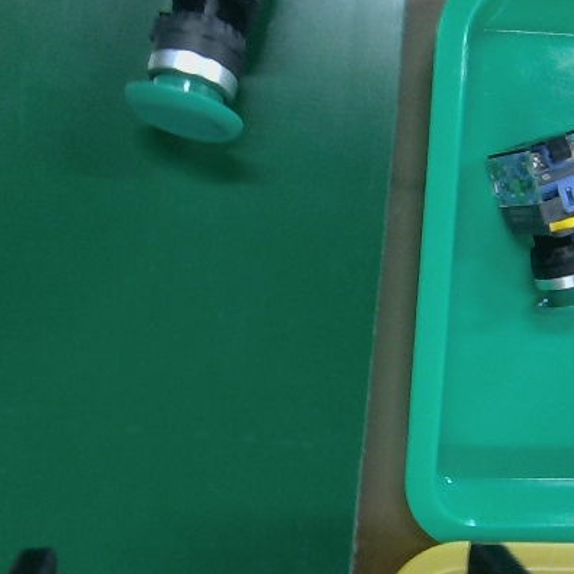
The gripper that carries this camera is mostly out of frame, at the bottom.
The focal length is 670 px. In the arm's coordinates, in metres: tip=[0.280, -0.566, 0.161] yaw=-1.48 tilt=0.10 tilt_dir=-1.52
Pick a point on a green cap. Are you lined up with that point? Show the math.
Green cap: pixel (181, 105)
Going straight down, the gripper lands at: (218, 453)
Error right in the picture: about -0.013 m
Error up in the picture: about 0.121 m
Picture right, in the arm's axes = (cos(yaw), sin(yaw)) = (cos(-1.48), sin(-1.48)) = (0.091, -0.996)
Picture up, in the arm's axes = (-sin(yaw), cos(yaw)) = (0.996, 0.091)
Move = error right * picture right + error up * picture up = -0.013 * (0.091, -0.996) + 0.121 * (0.996, 0.091) = (0.119, 0.024) m
Goal = tip + move = (0.280, -0.566) + (0.119, 0.024) = (0.399, -0.542) m
Length of the move = sqrt(0.119^2 + 0.024^2) = 0.121 m
Lined up (within 0.02 m)? 0.121 >= 0.02, so no
